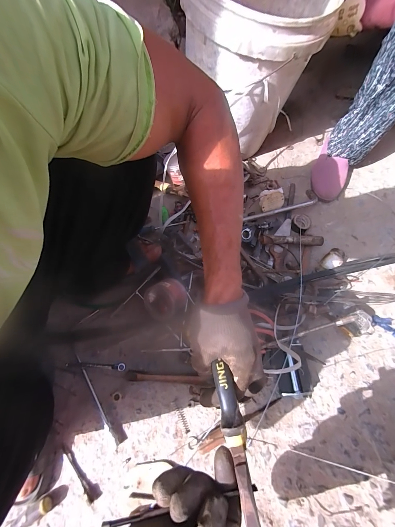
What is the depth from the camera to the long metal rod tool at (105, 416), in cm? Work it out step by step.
Edges: (75, 356), (123, 442)
True span parallel to the image plane ≈ 22.4 cm
Span in the image = sqrt((123 - 75)^2 + (442 - 356)^2) = 98 px
Focal length ≈ 230 px
Depth = focal length * true span / span in the image = 230 * 22.4 / 98 = 52.6 cm
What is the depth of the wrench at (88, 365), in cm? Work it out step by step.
Edges: (65, 366), (126, 367)
True span parallel to the image plane ≈ 14.3 cm
Span in the image = sqrt((126 - 65)^2 + (367 - 366)^2) = 61 px
Depth = focal length * true span / span in the image = 230 * 14.3 / 61 = 53.9 cm
